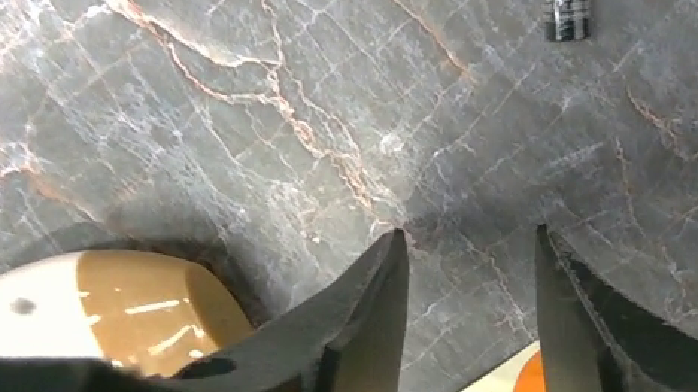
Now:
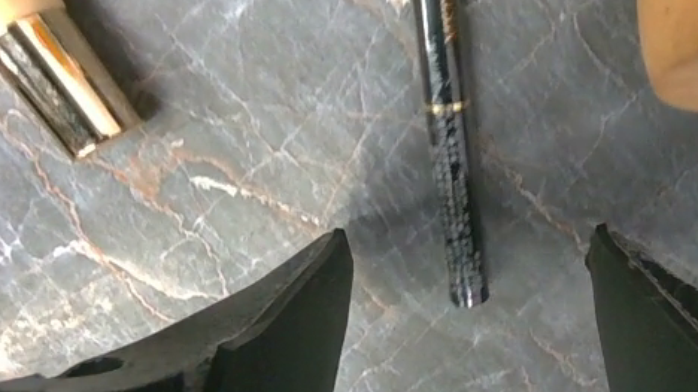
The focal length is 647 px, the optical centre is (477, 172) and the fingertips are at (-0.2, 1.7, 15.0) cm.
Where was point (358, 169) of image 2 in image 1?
out of view
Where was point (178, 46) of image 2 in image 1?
out of view
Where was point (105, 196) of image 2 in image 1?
out of view
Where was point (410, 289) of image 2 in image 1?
[493, 42]
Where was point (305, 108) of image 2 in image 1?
out of view
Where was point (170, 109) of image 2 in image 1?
out of view
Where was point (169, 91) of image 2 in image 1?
out of view
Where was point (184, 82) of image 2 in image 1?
out of view
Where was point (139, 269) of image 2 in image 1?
[184, 30]
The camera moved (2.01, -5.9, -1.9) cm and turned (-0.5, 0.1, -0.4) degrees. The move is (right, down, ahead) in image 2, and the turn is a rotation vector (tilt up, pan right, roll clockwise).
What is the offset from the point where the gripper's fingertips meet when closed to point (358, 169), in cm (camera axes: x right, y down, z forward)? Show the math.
In image 1: out of view, so can't triangulate
Depth ≈ 15.0 cm
Right of the camera = (x - centre x) * depth / focal length = (358 - 477) * 15.0 / 647 = -2.8 cm
Down from the camera = (y - centre y) * depth / focal length = (169 - 172) * 15.0 / 647 = -0.1 cm
Offset = (right, down, depth) - fingertips = (-2.8, -0.1, 15.0) - (-0.2, 1.7, 15.0) = (-2.6, -1.8, 0.0) cm
If I closed now, would that point be between the fingertips? maybe
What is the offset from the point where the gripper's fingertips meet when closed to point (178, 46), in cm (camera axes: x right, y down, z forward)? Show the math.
In image 1: out of view, so can't triangulate
Depth ≈ 14.3 cm
Right of the camera = (x - centre x) * depth / focal length = (178 - 477) * 14.3 / 647 = -6.6 cm
Down from the camera = (y - centre y) * depth / focal length = (46 - 172) * 14.3 / 647 = -2.8 cm
Offset = (right, down, depth) - fingertips = (-6.6, -2.8, 14.3) - (-0.2, 1.7, 15.0) = (-6.4, -4.5, -0.7) cm
If I closed now, would that point be between the fingertips? no
